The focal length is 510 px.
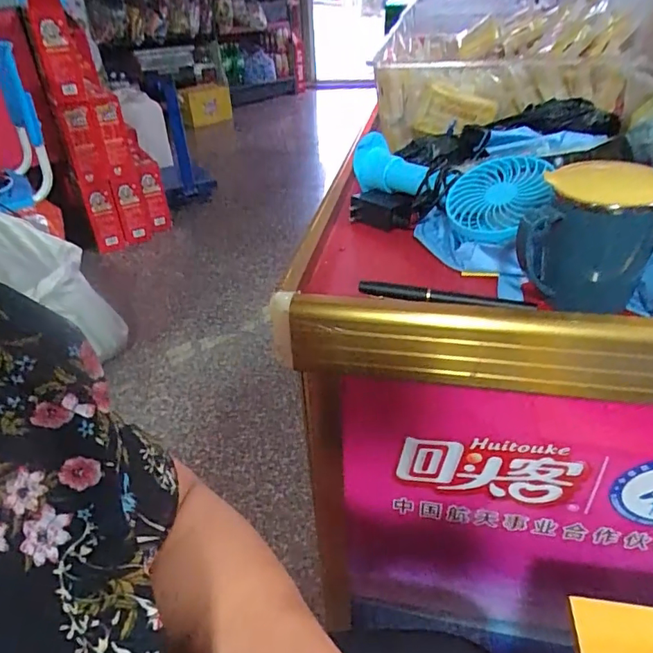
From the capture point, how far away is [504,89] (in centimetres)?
59.6

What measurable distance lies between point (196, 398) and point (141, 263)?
0.731 m

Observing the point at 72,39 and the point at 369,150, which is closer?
the point at 369,150

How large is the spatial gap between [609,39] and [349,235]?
1.264ft

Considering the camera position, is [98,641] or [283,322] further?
[283,322]

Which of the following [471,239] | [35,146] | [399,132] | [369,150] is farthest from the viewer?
[35,146]

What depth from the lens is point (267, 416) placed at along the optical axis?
1.246m

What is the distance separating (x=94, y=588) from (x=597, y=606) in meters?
0.399

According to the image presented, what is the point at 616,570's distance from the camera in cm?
52.5

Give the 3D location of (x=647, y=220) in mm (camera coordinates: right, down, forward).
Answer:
(227, -75, 362)

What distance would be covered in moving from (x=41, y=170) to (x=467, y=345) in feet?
4.830

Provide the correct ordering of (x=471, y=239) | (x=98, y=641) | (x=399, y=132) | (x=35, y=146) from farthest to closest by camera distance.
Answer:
1. (x=35, y=146)
2. (x=399, y=132)
3. (x=471, y=239)
4. (x=98, y=641)

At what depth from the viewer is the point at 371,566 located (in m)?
0.626

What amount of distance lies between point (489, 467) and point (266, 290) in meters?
1.228

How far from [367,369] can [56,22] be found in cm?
151.6

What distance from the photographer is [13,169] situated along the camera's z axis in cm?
148.4

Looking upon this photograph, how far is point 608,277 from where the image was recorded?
1.304 feet

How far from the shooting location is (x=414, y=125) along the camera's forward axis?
610 mm

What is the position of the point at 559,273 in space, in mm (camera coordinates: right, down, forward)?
(187, -43, 412)

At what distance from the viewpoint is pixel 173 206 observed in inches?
88.83

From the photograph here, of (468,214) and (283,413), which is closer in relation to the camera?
(468,214)

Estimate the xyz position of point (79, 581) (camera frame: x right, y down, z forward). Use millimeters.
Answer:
(-96, 99, 199)

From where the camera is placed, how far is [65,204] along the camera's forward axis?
1.757 m
